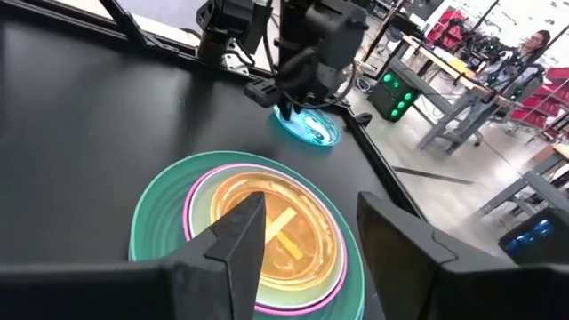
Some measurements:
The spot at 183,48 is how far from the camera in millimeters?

Roughly 591 millimetres.

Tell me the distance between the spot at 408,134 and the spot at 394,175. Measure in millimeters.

Roughly 2965 millimetres.

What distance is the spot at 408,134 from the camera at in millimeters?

Roughly 3267 millimetres.

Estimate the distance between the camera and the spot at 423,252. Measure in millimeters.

Roughly 64 millimetres.

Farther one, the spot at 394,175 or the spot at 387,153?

The spot at 387,153.

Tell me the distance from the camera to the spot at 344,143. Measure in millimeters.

Roughly 612 millimetres.

